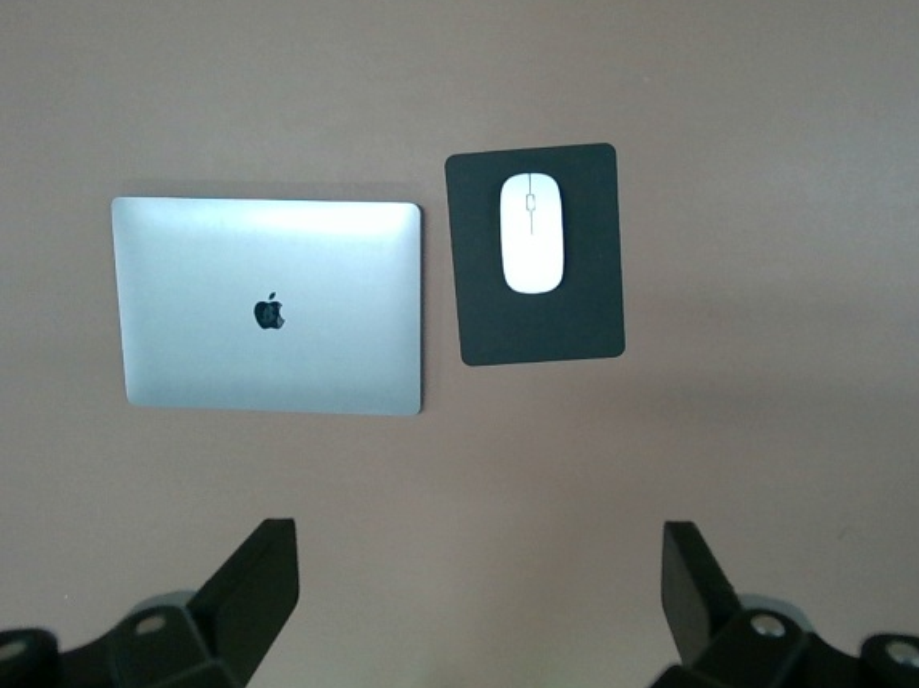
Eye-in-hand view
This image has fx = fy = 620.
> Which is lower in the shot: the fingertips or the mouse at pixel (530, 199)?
The fingertips.
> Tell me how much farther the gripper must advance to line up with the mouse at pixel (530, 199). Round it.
43 cm.
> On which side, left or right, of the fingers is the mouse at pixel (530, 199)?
Right.
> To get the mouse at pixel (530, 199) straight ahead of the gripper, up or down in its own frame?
Up.
